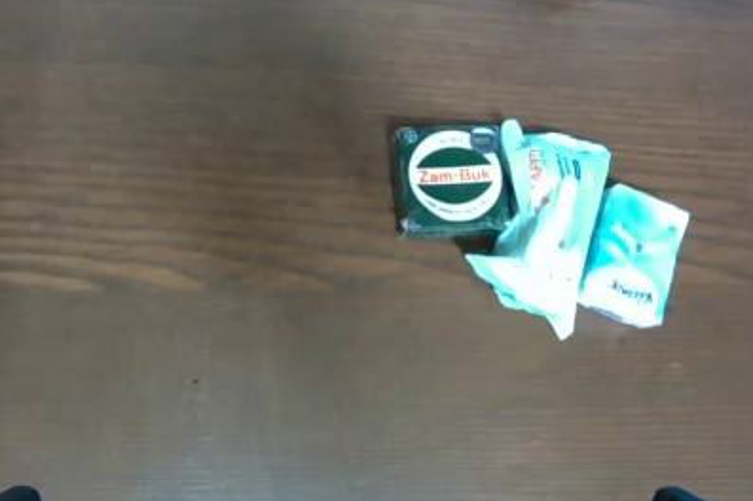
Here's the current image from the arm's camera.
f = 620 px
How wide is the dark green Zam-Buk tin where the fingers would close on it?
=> It measures about 0.065 meters.
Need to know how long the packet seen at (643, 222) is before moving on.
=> Roughly 0.078 meters.
